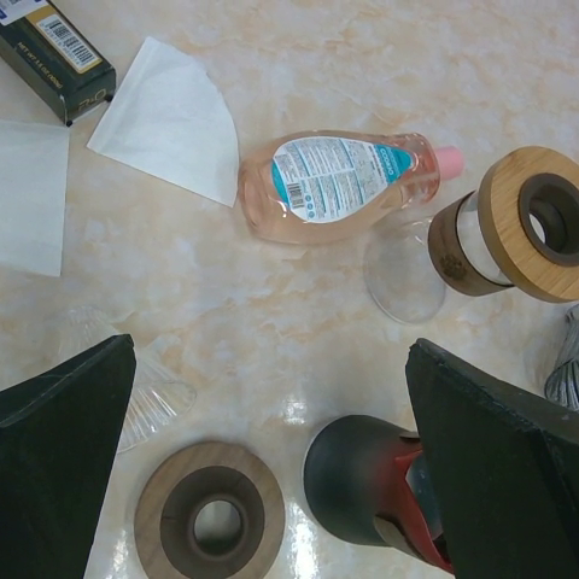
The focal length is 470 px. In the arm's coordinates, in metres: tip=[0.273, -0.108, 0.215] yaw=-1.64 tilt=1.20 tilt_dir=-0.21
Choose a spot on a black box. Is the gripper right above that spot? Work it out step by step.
Black box: pixel (39, 42)
Spot straight below the gripper: (174, 399)
Offset right in the picture ≈ -0.113 m
Offset up in the picture ≈ 0.229 m
Picture right, in the arm's axes = (cos(yaw), sin(yaw)) = (cos(-1.64), sin(-1.64)) = (-0.069, -0.998)
Picture up, in the arm's axes = (-sin(yaw), cos(yaw)) = (0.998, -0.069)
Move = offset right × picture right + offset up × picture up = -0.113 × (-0.069, -0.998) + 0.229 × (0.998, -0.069) = (0.236, 0.097) m
Goal = tip + move = (0.273, -0.108) + (0.236, 0.097) = (0.509, -0.011) m
Distance to move = √(0.236² + 0.097²) = 0.255 m
Lined up (within 0.02 m)? 0.255 ≥ 0.02, so no
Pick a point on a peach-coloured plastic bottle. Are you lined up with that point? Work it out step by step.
Peach-coloured plastic bottle: pixel (315, 186)
Spot straight below the gripper: (174, 399)
Offset right in the picture ≈ 0.086 m
Offset up in the picture ≈ 0.151 m
Picture right, in the arm's axes = (cos(yaw), sin(yaw)) = (cos(-1.64), sin(-1.64)) = (-0.069, -0.998)
Picture up, in the arm's axes = (-sin(yaw), cos(yaw)) = (0.998, -0.069)
Move = offset right × picture right + offset up × picture up = 0.086 × (-0.069, -0.998) + 0.151 × (0.998, -0.069) = (0.145, -0.096) m
Goal = tip + move = (0.273, -0.108) + (0.145, -0.096) = (0.418, -0.204) m
Distance to move = √(0.145² + (-0.096)²) = 0.174 m
Lined up (within 0.02 m)? 0.174 ≥ 0.02, so no
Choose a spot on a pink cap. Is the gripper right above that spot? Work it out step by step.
Pink cap: pixel (449, 157)
Spot straight below the gripper: (174, 399)
Offset right in the picture ≈ 0.220 m
Offset up in the picture ≈ 0.210 m
Picture right, in the arm's axes = (cos(yaw), sin(yaw)) = (cos(-1.64), sin(-1.64)) = (-0.069, -0.998)
Picture up, in the arm's axes = (-sin(yaw), cos(yaw)) = (0.998, -0.069)
Move = offset right × picture right + offset up × picture up = 0.220 × (-0.069, -0.998) + 0.210 × (0.998, -0.069) = (0.194, -0.234) m
Goal = tip + move = (0.273, -0.108) + (0.194, -0.234) = (0.467, -0.342) m
Distance to move = √(0.194² + (-0.234)²) = 0.304 m
Lined up (within 0.02 m)? 0.304 ≥ 0.02, so no
